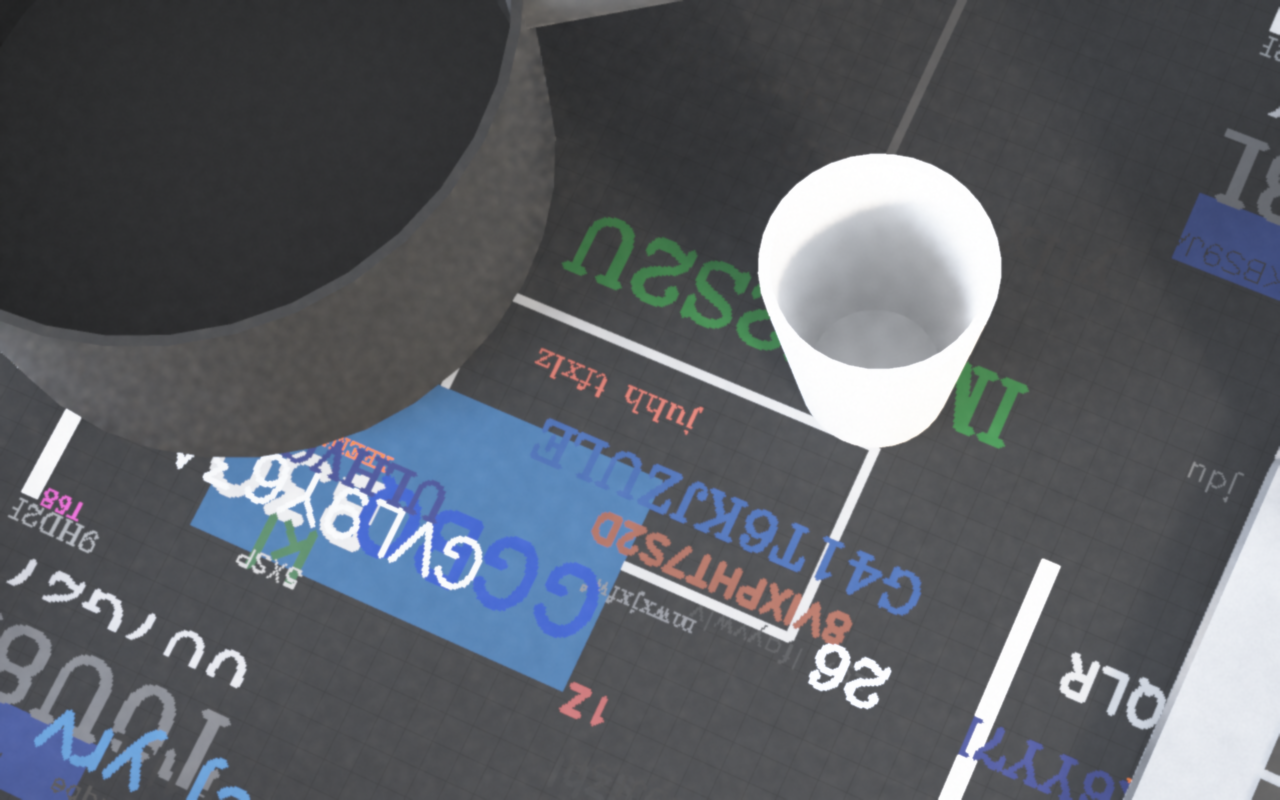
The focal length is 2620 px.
- the cup seen at x=878, y=292 depth (centimeters): 79
- pixel x=646, y=1 depth (centimeters): 72
- pixel x=406, y=166 depth (centimeters): 83
- pixel x=932, y=217 depth (centimeters): 73
- pixel x=427, y=125 depth (centimeters): 83
